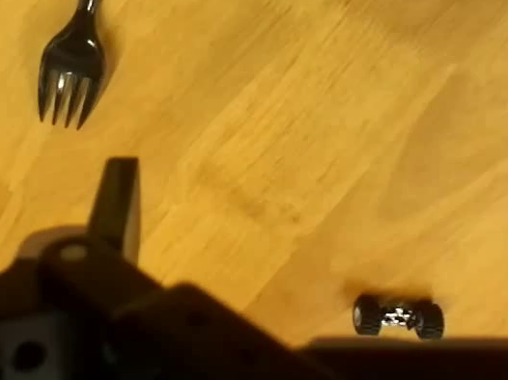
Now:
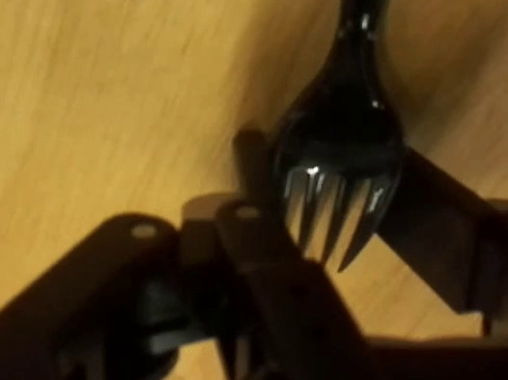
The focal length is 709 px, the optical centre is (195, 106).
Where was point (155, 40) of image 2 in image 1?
[19, 1]
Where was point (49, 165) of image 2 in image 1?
out of view
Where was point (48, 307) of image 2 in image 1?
on the gripper
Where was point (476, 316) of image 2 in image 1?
on the gripper
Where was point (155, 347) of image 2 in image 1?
on the gripper
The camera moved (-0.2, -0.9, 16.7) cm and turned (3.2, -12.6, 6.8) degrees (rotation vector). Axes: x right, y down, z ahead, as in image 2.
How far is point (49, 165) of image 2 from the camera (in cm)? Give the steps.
Match in image 1: out of view, so can't triangulate
Depth ≈ 17.7 cm
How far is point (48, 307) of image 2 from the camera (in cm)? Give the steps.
Match in image 1: it moves with the camera, so can't triangulate
Depth ≈ 10.0 cm
